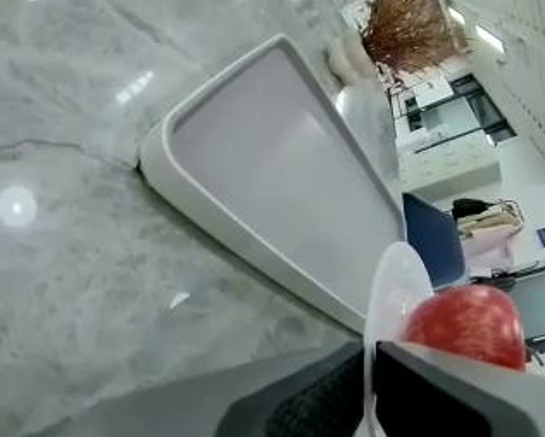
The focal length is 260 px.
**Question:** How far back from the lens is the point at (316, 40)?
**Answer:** Approx. 47.2 cm

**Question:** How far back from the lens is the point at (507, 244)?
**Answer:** Approx. 230.4 cm

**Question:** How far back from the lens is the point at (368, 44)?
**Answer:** Approx. 42.3 cm

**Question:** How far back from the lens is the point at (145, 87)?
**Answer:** Approx. 18.6 cm

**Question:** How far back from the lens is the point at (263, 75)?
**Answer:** Approx. 27.3 cm

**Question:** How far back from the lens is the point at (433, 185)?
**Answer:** Approx. 339.0 cm

